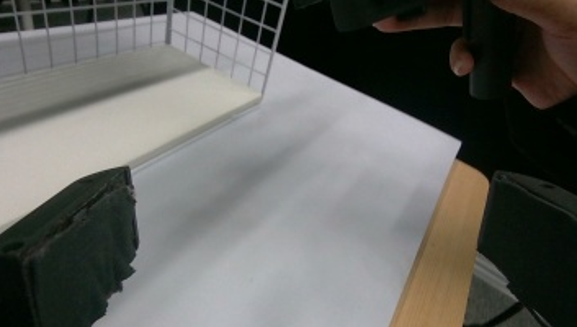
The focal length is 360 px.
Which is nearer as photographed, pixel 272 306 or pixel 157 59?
pixel 272 306

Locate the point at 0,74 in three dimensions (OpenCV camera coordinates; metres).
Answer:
(-0.274, -0.085, 0.326)

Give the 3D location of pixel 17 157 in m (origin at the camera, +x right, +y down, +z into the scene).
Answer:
(-0.193, -0.004, 0.243)

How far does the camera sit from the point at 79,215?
0.065m

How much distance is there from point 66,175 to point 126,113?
0.093m

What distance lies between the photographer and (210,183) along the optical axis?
0.299m

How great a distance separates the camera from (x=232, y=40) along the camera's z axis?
1.907ft

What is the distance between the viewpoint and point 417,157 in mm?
439

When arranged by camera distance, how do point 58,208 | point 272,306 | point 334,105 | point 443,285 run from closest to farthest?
point 58,208
point 272,306
point 443,285
point 334,105

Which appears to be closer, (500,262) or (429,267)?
(500,262)

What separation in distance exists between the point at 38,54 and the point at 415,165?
43.8 centimetres

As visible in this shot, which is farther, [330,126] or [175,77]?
[330,126]

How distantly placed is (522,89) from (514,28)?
0.147ft

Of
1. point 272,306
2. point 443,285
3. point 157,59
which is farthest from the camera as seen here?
point 157,59

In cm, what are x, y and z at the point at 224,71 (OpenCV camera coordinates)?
(-8.6, -12.4, 47.4)

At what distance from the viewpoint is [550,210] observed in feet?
0.239

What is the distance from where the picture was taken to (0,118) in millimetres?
268

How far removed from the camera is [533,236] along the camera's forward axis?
0.251ft

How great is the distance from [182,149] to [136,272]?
13.4 centimetres

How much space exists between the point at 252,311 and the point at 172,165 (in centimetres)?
14.6

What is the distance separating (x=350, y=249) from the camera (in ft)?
0.939

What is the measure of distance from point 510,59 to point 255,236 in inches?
8.11

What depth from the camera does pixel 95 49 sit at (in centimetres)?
41.1
